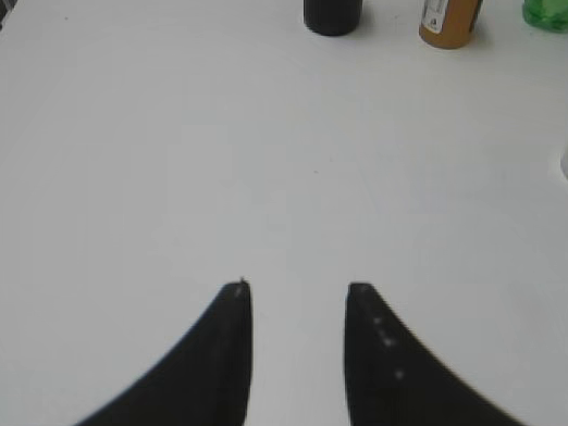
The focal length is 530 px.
Guess how far the surface at (493,1) is from the lens. Report lengths in mm. 554 mm.
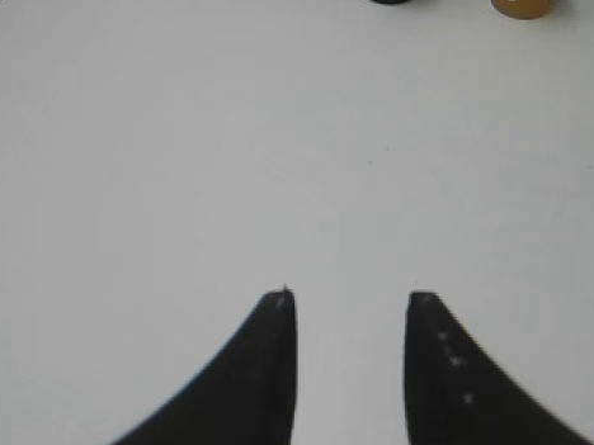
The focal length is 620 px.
Guess how far the surface at (428,351) is from the lens. Report lengths in mm. 95 mm.
